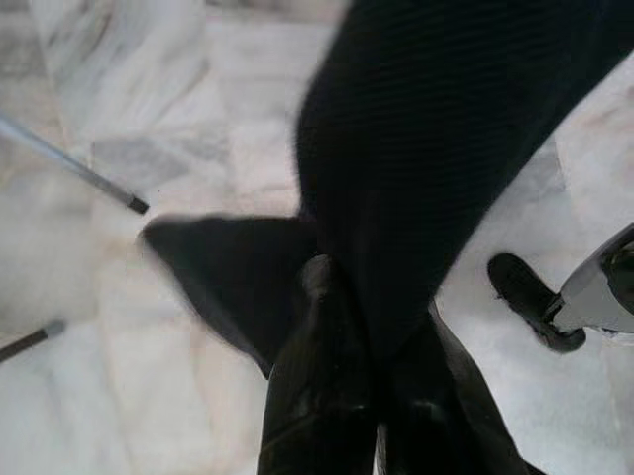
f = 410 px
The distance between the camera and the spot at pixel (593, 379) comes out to 66.2 cm.
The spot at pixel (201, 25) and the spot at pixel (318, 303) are 91.2 cm apart.
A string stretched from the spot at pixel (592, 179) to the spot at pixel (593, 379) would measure 34.8 cm.
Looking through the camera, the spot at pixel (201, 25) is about 82.3 cm away.
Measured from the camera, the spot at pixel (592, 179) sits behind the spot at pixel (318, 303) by 65.8 cm.
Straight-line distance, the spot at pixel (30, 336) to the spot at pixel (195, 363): 28.7 cm.
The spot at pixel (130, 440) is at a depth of 68.5 cm.
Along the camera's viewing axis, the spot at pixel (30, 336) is 69.0 cm out.
